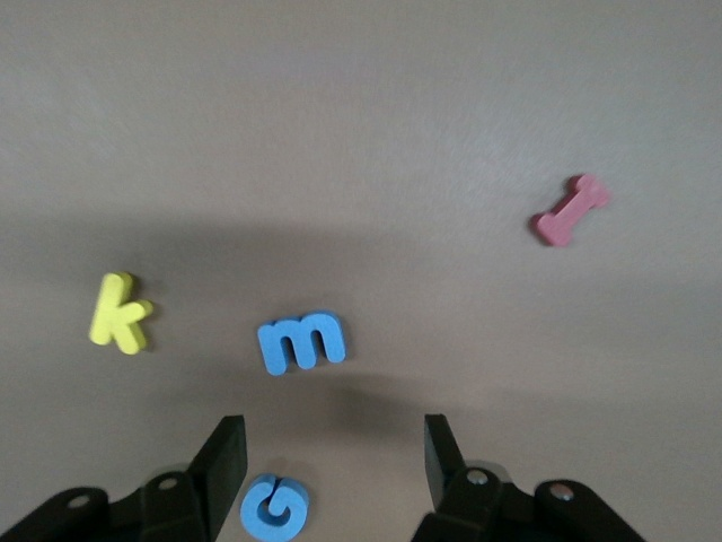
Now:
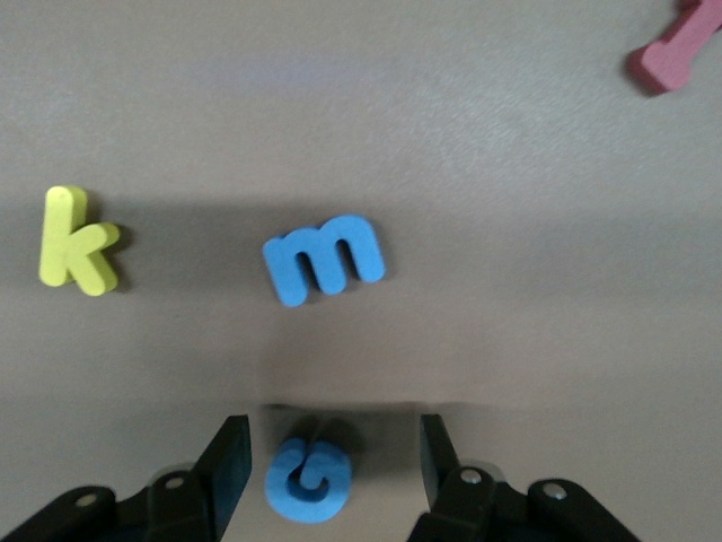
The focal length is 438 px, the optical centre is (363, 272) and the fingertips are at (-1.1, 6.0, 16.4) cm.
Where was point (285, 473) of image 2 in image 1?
[257, 501]
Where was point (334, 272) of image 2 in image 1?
[308, 353]
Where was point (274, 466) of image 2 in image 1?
[249, 495]
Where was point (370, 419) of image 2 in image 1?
[327, 463]
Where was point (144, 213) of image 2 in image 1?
[172, 296]
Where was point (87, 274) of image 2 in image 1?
[125, 338]
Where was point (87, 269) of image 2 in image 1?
[126, 334]
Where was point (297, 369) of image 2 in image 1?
[274, 421]
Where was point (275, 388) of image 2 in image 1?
[256, 434]
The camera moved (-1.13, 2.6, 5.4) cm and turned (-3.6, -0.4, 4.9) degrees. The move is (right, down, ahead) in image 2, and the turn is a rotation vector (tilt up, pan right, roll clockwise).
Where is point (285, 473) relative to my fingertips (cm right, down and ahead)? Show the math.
Match in image 1: (257, 501)
Lens distortion: small
Without the rotation = (257, 501) rotated by (3.6, 0.4, -4.9) degrees = (282, 474)
Parallax in x = 282 - 285 = -3 px, too small to triangulate
Depth ≈ 16.0 cm
Right of the camera = (x - centre x) × depth / focal length = (285 - 363) × 16.0 / 438 = -2.8 cm
Down from the camera = (y - centre y) × depth / focal length = (473 - 272) × 16.0 / 438 = 7.3 cm
From the fingertips = (right, down, depth) - fingertips = (-2.8, 7.3, 16.0) - (-1.1, 6.0, 16.4) = (-1.7, 1.3, -0.4) cm
Is that point where the fingertips would close? maybe
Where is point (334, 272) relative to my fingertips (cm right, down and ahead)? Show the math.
Match in image 1: (308, 353)
Lens distortion: small
Without the rotation = (308, 353) rotated by (3.6, 0.4, -4.9) degrees = (318, 329)
Parallax in y = 329 - 272 = 57 px
Pixels from centre = 329 - 272 = 57 px
Depth = (focal length × move down - pixels from centre × move ahead) / parallax = (438 × 2.6 - 57 × 5.4) / 57 = (1138.8 - 307.8) / 57 = 831 / 57 = 14.6 cm
Right of the camera = (x - centre x) × depth / focal length = (334 - 363) × 14.6 / 438 = -1.0 cm
Down from the camera = (y - centre y) × depth / focal length = (272 - 272) × 14.6 / 438 = 0.0 cm
From the fingertips = (right, down, depth) - fingertips = (-1.0, 0.0, 14.6) - (-1.1, 6.0, 16.4) = (0.1, -6.0, -1.8) cm
Is that point where the fingertips would close? no
